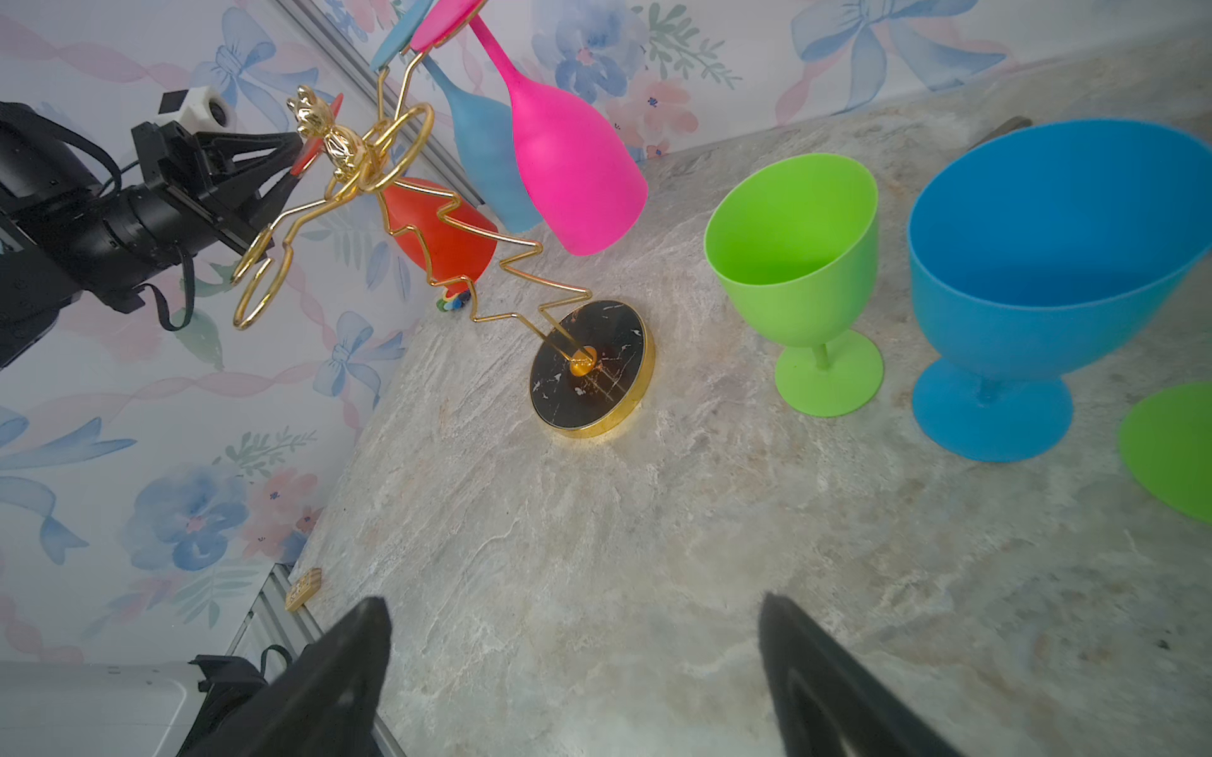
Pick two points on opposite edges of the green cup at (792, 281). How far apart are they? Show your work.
Real size ~ 18.3 cm
Edge pixels: (789, 158), (796, 409)
Apparent size = sqrt((796 - 789)**2 + (409 - 158)**2) = 251 px
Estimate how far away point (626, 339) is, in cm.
45.0
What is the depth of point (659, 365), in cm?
43.7
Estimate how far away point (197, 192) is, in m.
0.34
